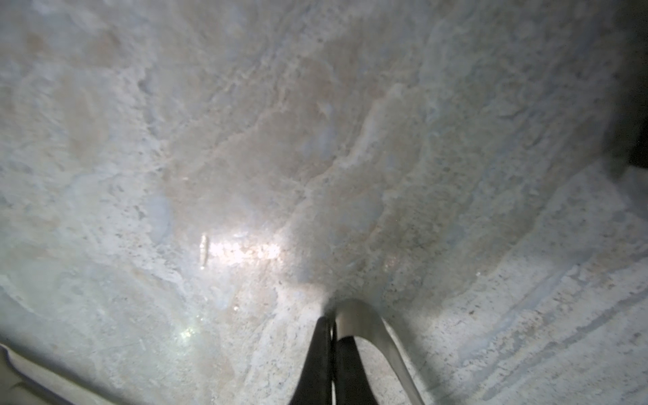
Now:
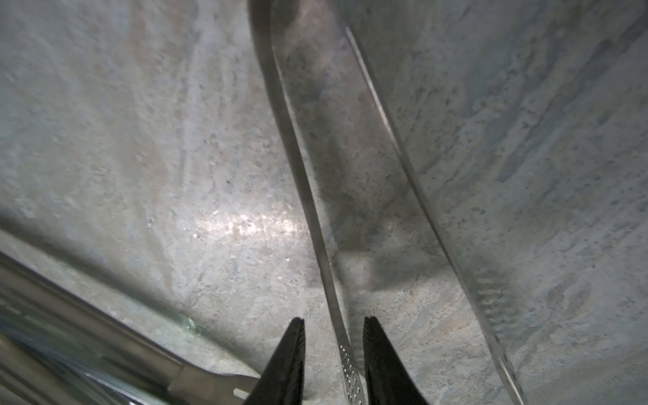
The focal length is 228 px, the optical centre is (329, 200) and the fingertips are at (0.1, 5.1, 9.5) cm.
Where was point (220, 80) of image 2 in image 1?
[285, 335]
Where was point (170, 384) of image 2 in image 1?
out of view
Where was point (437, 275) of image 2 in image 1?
out of view
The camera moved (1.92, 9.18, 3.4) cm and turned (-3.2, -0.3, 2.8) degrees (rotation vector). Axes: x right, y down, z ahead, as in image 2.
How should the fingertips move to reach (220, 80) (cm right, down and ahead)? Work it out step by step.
Match in image 1: (285, 335)
Lens distortion: small, but non-square pixels can throw off triangulation
Depth ≈ 7.6 cm
Right of the camera ≈ -3.7 cm
Down from the camera ≈ -3.7 cm
Offset = (right, down, depth) - fingertips = (-3.7, -3.7, 7.6) - (0.1, 5.1, 9.5) = (-3.8, -8.8, -1.9) cm
Would closing now pinch that exact spot? no
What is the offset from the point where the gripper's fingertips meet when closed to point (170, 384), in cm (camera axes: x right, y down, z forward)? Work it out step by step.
Match in image 1: out of view, so can't triangulate
Depth ≈ 11.0 cm
Right of the camera ≈ -7.7 cm
Down from the camera ≈ 8.3 cm
Offset = (right, down, depth) - fingertips = (-7.7, 8.3, 11.0) - (0.1, 5.1, 9.5) = (-7.8, 3.2, 1.5) cm
Would closing now pinch that exact spot? no
